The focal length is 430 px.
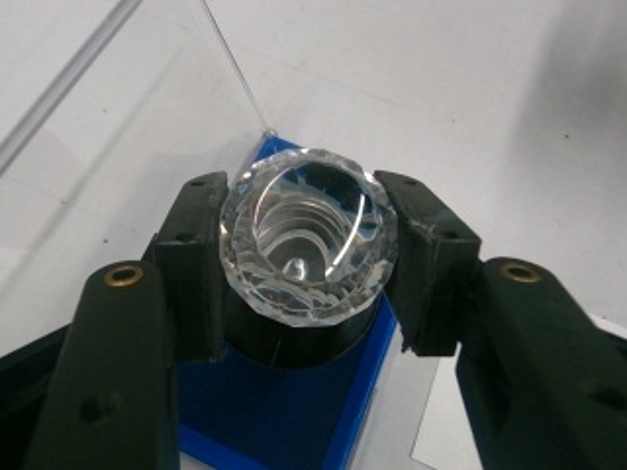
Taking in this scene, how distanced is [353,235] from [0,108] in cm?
21.0

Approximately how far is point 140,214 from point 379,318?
116 millimetres

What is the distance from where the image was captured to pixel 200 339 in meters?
0.084

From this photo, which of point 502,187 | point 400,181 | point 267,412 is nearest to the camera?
point 400,181

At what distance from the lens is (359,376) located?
16.1 cm

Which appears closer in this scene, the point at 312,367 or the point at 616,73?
the point at 312,367

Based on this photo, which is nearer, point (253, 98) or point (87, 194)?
point (87, 194)

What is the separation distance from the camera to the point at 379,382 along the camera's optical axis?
175 mm

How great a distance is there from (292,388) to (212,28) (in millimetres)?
197

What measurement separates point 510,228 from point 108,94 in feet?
0.694

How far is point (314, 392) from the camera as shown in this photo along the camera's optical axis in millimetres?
158

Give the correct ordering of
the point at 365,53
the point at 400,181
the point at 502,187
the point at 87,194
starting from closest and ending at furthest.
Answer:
the point at 400,181 → the point at 87,194 → the point at 502,187 → the point at 365,53

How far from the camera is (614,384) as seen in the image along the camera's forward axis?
0.057m

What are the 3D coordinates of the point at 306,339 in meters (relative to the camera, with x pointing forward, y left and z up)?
(0.111, 0.002, -0.027)

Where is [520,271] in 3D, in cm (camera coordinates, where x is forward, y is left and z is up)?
(8.1, -3.7, -0.7)

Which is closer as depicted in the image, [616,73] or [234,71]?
[234,71]

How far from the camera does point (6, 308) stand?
0.557ft

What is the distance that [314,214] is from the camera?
0.341 feet

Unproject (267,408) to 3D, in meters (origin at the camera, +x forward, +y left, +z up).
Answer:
(0.154, 0.017, -0.063)

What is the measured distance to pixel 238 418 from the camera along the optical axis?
0.152m

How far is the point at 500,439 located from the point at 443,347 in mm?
23

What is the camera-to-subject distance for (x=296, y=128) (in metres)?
0.217

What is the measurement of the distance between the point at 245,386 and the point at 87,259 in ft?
0.302
